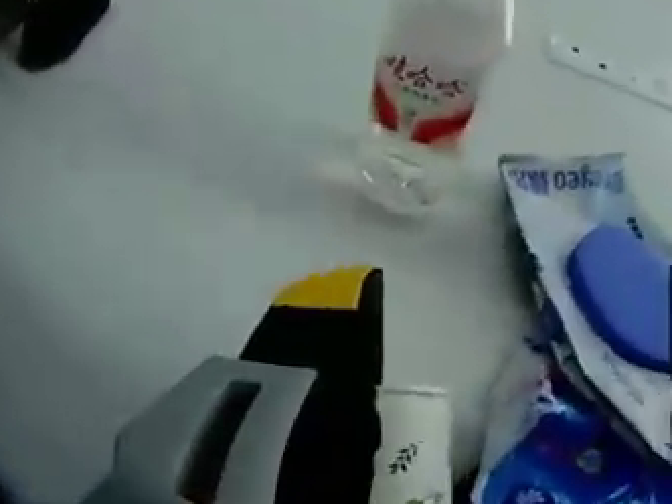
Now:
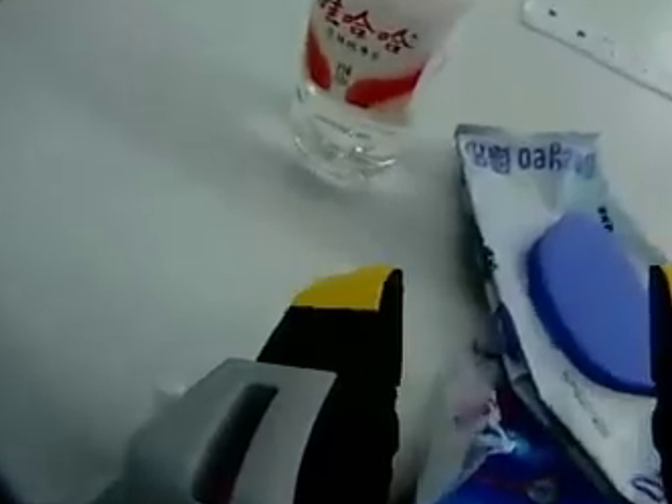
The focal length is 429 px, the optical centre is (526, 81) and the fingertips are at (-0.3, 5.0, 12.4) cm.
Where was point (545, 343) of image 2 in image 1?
[586, 330]
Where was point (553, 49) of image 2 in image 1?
[579, 82]
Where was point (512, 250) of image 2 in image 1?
[554, 256]
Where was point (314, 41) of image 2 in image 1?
[382, 92]
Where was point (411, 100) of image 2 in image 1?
[463, 136]
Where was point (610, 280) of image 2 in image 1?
[641, 277]
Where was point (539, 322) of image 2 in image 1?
[580, 314]
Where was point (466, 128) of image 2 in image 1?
[508, 157]
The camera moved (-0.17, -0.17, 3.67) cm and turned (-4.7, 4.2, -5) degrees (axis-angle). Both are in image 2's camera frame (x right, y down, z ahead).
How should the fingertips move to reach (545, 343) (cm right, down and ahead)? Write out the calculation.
Match in image 1: (586, 330)
Lens distortion: large, but it has little effect on this depth
Without the rotation = (586, 330) rotated by (4.7, -4.2, 5) degrees = (533, 286)
Parallax in y = 286 − 343 = -57 px
Pixels from centre = 286 − 81 = 205 px
Depth = (focal length × move down − pixels from centre × move ahead) ÷ parallax = (429 × (-0.17) − 205 × 3.67) ÷ (-57) = (-72.93 − 752.35) ÷ (-57) = -825.28 ÷ (-57) = 14.5 cm
Right of the camera ≈ 0.7 cm
Down from the camera ≈ 10.2 cm
Offset = (right, down, depth) − fingertips = (0.7, 10.2, 14.5) − (-0.3, 5.0, 12.4) = (1.0, 5.2, 2.1) cm
Between the fingers? no
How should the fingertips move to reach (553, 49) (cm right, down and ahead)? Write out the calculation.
Match in image 1: (579, 82)
Lens distortion: small
Without the rotation = (579, 82) rotated by (4.7, -4.2, 5) degrees = (549, 50)
Parallax in x = 549 − 553 = -4 px, too small to triangulate
Estimated depth ≈ 36.5 cm
Right of the camera = (x − centre x) × depth ÷ focal length = (553 − 526) × 36.5 ÷ 429 = 2.3 cm
Down from the camera = (y − centre y) × depth ÷ focal length = (49 − 81) × 36.5 ÷ 429 = -2.7 cm
Offset = (right, down, depth) − fingertips = (2.3, -2.7, 36.5) − (-0.3, 5.0, 12.4) = (2.6, -7.7, 24.1) cm
Between the fingers? no
